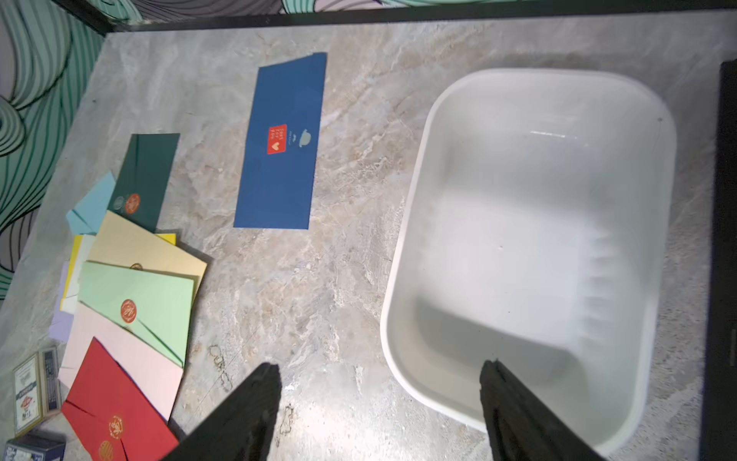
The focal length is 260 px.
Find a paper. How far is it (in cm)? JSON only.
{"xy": [277, 178], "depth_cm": 31.9}
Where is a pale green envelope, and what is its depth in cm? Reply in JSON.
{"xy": [159, 293], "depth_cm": 33.7}
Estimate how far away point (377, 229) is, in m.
0.277
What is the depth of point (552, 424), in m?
0.066
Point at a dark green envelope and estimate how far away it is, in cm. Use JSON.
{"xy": [139, 191], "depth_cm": 39.7}
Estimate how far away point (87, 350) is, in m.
0.369
